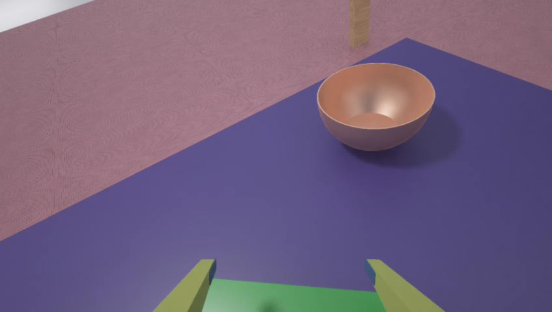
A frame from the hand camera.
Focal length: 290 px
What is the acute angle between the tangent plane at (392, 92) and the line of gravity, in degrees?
28 deg
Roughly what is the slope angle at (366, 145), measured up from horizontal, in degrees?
68 deg
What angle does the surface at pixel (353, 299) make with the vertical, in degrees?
90 deg
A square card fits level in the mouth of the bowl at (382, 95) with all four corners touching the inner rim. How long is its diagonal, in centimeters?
10.0 cm
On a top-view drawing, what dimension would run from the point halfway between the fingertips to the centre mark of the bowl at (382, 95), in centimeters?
18.0 cm
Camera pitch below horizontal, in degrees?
45 deg
